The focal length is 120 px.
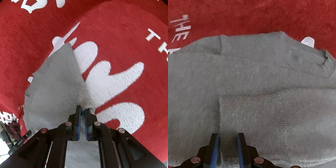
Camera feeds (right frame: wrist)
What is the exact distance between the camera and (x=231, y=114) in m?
0.125

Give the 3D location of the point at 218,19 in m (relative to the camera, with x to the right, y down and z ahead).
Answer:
(-0.050, -0.112, 0.183)

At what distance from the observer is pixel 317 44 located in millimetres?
248

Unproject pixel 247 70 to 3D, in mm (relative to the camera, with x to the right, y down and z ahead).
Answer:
(-5, -17, 156)

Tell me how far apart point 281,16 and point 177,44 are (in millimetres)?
187

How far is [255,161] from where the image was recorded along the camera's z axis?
0.072 metres

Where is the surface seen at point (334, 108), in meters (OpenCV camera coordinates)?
(0.132, 0.031, 0.160)

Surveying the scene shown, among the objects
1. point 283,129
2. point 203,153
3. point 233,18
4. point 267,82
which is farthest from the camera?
point 233,18

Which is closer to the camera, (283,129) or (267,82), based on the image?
(283,129)

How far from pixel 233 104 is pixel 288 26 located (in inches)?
7.06

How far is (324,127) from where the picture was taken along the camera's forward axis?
143 millimetres

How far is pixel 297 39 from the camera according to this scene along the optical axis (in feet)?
0.792

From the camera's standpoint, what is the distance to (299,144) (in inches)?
4.94

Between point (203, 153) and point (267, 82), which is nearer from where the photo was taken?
point (203, 153)

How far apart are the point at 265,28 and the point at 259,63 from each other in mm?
93

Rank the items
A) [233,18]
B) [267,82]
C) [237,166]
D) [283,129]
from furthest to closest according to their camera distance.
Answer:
[233,18] > [267,82] > [283,129] > [237,166]

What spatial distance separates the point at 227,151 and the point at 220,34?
0.615 feet

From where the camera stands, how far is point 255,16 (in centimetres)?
18.6

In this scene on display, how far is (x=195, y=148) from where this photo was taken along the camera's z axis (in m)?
0.101

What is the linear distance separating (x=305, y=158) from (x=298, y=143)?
0.021 m

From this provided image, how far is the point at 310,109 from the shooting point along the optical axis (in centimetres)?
14.6

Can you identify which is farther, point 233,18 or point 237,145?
point 233,18

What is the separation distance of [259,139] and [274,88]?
64 mm
